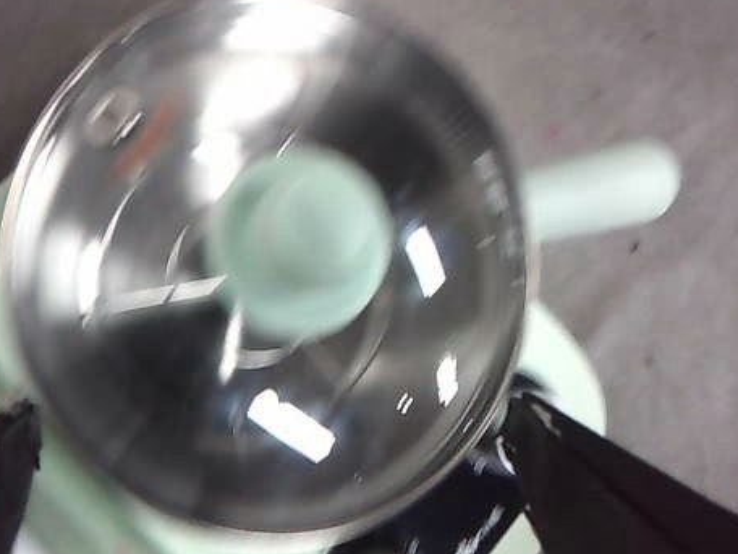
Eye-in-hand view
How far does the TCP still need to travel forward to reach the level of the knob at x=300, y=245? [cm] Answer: 5.8 centimeters.
